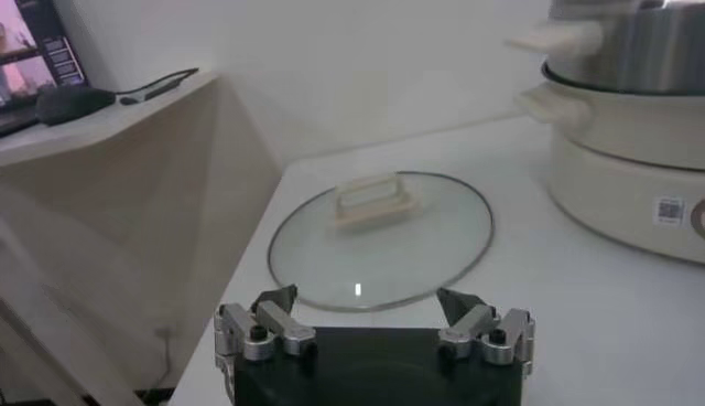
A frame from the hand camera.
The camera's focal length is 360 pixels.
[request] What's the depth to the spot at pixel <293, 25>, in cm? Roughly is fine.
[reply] 62 centimetres
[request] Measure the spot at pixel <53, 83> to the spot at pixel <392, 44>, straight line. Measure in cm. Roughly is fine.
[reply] 61 centimetres
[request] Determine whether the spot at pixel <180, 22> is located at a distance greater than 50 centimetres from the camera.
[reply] yep
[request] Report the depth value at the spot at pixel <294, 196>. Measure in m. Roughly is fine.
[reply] 0.60 metres
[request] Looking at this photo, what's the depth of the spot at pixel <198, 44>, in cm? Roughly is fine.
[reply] 64 centimetres
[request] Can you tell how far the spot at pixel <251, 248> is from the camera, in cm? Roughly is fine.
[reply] 49 centimetres
